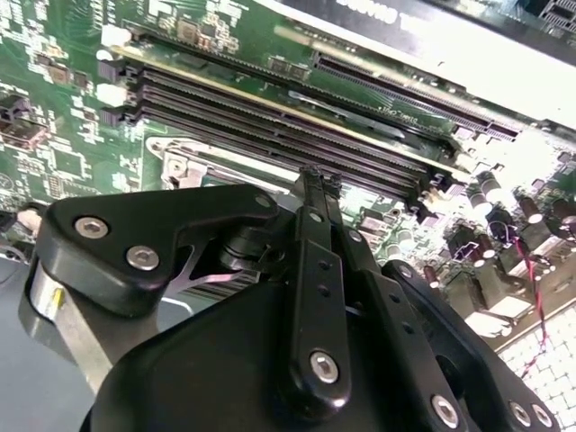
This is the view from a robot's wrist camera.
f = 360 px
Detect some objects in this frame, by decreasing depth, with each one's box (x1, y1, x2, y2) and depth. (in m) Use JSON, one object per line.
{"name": "cylindrical capacitor", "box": [423, 266, 440, 289], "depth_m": 0.208}
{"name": "cylindrical capacitor", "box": [386, 244, 402, 260], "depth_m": 0.199}
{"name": "cylindrical capacitor", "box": [397, 230, 416, 251], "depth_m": 0.191}
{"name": "cylindrical capacitor", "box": [468, 248, 485, 268], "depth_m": 0.190}
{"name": "cylindrical capacitor", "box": [476, 233, 496, 259], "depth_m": 0.184}
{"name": "cylindrical capacitor", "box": [469, 192, 493, 217], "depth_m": 0.171}
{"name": "cylindrical capacitor", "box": [518, 196, 543, 224], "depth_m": 0.170}
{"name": "cylindrical capacitor", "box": [552, 199, 576, 224], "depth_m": 0.170}
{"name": "perforated metal grille", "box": [500, 305, 576, 432], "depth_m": 0.168}
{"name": "cylindrical capacitor", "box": [481, 173, 504, 203], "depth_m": 0.164}
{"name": "black memory slot", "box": [124, 101, 410, 199], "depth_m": 0.161}
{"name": "black memory slot", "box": [135, 74, 425, 186], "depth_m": 0.158}
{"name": "black memory slot", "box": [129, 23, 454, 152], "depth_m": 0.151}
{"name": "black memory slot", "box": [140, 69, 426, 176], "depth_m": 0.151}
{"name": "green circuit board", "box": [0, 0, 574, 264], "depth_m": 0.148}
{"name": "black memory slot", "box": [315, 54, 518, 140], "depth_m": 0.133}

